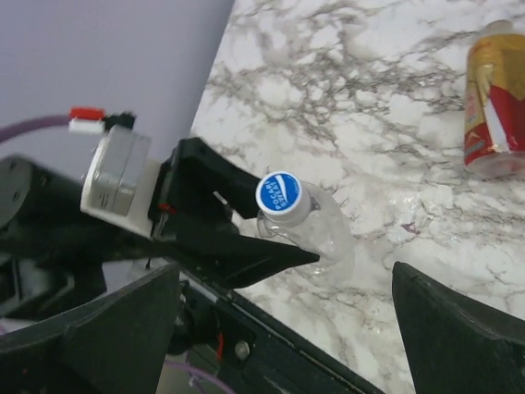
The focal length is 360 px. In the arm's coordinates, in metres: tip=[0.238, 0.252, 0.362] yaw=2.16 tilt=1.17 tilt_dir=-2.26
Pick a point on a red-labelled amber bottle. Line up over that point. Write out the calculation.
Red-labelled amber bottle: at (501, 97)
Going straight down, the gripper lands at: (462, 289)
Gap right in the picture ~ 0.072 m
Gap up in the picture ~ 0.191 m
Picture right, in the arm's axes = (cos(yaw), sin(yaw)) = (cos(2.16), sin(2.16)) = (-0.556, 0.831)
Picture up, in the arm's axes = (-sin(yaw), cos(yaw)) = (-0.831, -0.556)
Move = gap right * picture right + gap up * picture up = 0.072 * (-0.556, 0.831) + 0.191 * (-0.831, -0.556) = (-0.199, -0.046) m
Target = tip + move = (0.238, 0.252) + (-0.199, -0.046) = (0.039, 0.206) m
Distance to move = sqrt((-0.199)**2 + (-0.046)**2) = 0.204 m
Lined up already (within 0.02 m)? 0.204 >= 0.02, so no
